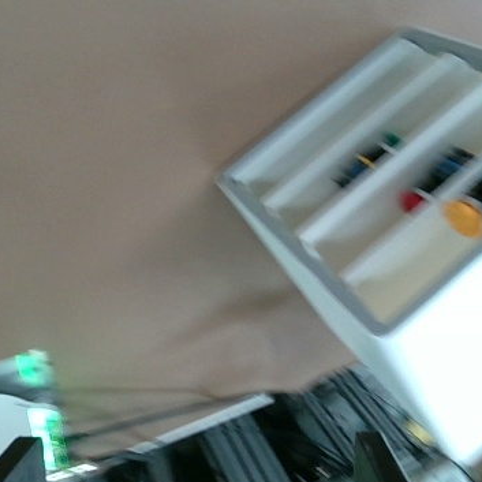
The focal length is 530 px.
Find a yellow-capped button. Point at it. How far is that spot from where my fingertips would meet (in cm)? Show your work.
Where the fingertips would meet: pixel (203, 446), depth ≈ 16.4 cm
Yellow-capped button: pixel (467, 219), depth ≈ 43.2 cm
Forward = object depth - fingertip depth = 43.2 - 16.4 = 26.8 cm
Right of the fingertips ≈ 20.0 cm
Down from the fingertips ≈ -8.5 cm
Straight-line distance = sqrt(forward^2 + right^2 + down^2) = sqrt(26.8^2 + 20.0^2 + (-8.5)^2) = 34.5 cm
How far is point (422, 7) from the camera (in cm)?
59.9
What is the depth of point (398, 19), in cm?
59.2
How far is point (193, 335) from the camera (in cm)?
72.9
